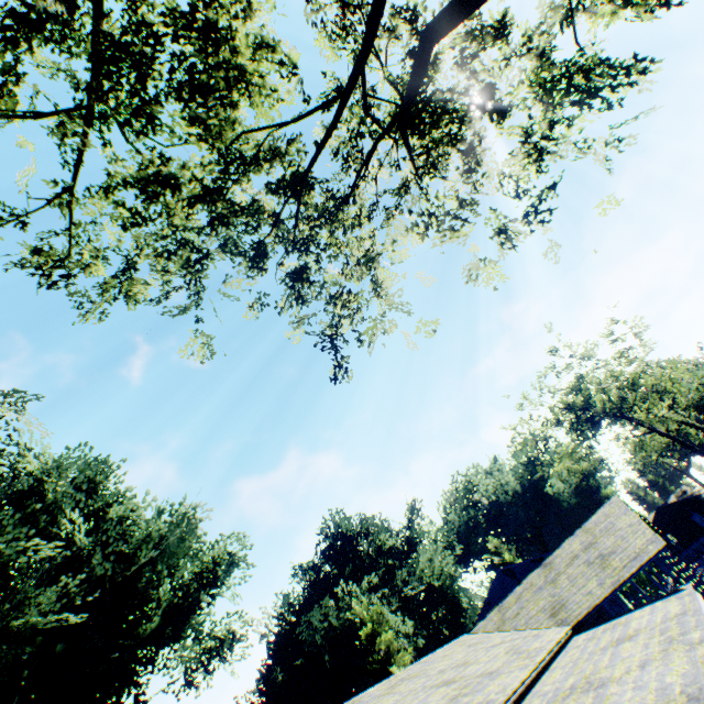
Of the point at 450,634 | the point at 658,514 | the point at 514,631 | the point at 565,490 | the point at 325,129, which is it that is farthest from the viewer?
the point at 565,490

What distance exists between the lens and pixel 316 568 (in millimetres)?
47156

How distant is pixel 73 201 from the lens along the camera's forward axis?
9.80 m

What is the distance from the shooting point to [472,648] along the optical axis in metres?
14.1

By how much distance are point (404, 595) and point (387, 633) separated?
573 inches

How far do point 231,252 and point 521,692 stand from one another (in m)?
12.3

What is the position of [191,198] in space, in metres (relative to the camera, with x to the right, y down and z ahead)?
(-4.21, -4.04, 9.26)

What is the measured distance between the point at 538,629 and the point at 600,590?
2944mm

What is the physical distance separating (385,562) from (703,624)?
159 feet

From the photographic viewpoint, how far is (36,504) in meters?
24.5

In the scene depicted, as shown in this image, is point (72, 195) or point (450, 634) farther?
point (450, 634)

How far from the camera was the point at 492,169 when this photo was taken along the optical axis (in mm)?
9016

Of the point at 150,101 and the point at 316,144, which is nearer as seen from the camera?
the point at 150,101

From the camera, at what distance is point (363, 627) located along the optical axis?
111 feet

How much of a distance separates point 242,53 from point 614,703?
14.8 m

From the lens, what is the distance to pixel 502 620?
659 inches

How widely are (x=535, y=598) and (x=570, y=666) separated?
844 cm

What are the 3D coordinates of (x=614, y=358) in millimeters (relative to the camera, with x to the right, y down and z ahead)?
(27507, 634, 36906)

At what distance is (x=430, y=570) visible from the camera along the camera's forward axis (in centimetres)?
4106

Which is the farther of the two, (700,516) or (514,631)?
(700,516)

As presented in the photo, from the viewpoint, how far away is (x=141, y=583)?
2872cm

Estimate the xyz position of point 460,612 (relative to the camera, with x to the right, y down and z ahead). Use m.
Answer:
(13.45, 32.29, 43.69)

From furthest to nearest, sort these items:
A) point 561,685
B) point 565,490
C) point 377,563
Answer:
point 565,490
point 377,563
point 561,685
